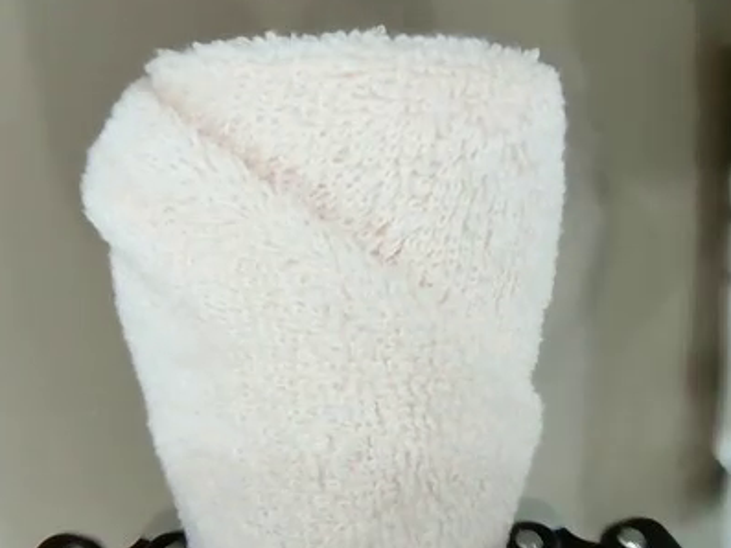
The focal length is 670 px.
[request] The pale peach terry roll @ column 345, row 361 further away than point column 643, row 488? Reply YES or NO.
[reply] NO
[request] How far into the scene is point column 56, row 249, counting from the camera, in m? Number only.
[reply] 0.141
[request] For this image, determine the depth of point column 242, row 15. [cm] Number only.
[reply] 13.8
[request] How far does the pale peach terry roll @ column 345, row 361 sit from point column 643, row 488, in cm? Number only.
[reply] 18.4
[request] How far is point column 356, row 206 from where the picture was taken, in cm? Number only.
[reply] 8.5
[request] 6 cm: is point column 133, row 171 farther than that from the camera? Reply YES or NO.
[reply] YES
